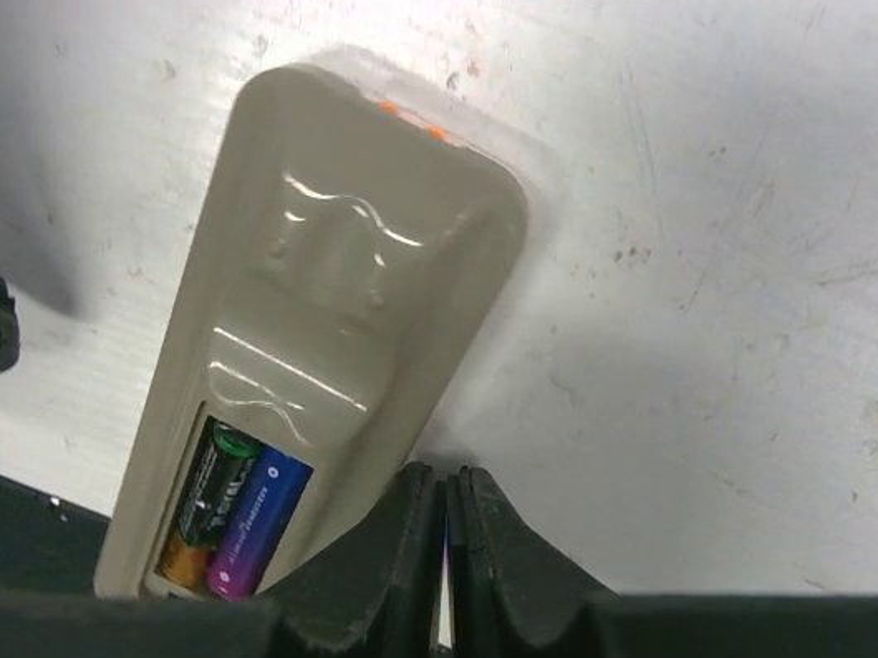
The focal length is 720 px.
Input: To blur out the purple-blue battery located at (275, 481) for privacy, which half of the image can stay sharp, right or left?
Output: right
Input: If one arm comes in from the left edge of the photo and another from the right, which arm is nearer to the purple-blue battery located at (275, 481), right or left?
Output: left
